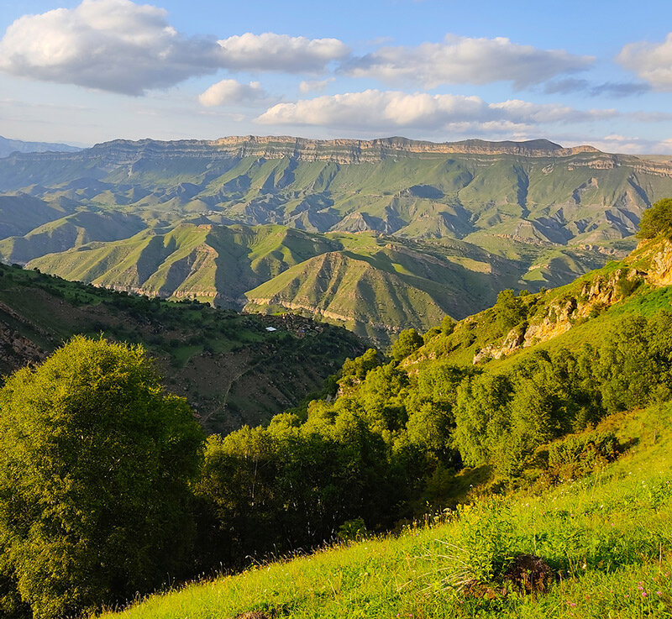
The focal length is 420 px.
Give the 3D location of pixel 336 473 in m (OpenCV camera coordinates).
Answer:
(0.03, 11.72, 30.03)

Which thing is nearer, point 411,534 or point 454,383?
point 411,534

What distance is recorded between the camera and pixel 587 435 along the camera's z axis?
27812mm

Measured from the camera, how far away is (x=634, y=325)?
3694 cm

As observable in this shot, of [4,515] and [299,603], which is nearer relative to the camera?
[299,603]

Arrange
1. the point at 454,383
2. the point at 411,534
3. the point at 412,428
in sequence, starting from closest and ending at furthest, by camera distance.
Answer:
the point at 411,534 → the point at 412,428 → the point at 454,383

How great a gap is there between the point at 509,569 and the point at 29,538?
68.2 ft

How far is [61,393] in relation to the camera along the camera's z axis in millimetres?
20078

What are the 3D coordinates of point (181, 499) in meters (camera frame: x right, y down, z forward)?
(-8.73, 10.75, 23.77)

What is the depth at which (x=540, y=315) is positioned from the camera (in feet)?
236

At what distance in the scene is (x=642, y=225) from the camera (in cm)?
6725

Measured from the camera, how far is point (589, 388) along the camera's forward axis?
1374 inches

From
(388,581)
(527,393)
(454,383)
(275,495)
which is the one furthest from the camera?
(454,383)

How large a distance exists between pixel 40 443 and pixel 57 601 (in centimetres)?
650

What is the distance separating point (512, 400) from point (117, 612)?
3111 cm

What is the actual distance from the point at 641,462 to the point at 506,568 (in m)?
19.5

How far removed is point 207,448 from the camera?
28.5 meters

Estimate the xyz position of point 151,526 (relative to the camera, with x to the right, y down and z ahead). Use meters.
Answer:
(-9.03, 10.62, 20.56)

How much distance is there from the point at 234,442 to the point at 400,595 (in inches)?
932

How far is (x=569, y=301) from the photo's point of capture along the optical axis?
67000mm

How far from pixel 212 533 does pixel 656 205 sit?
262 ft

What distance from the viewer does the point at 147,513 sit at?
2077 cm

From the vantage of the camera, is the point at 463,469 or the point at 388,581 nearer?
the point at 388,581
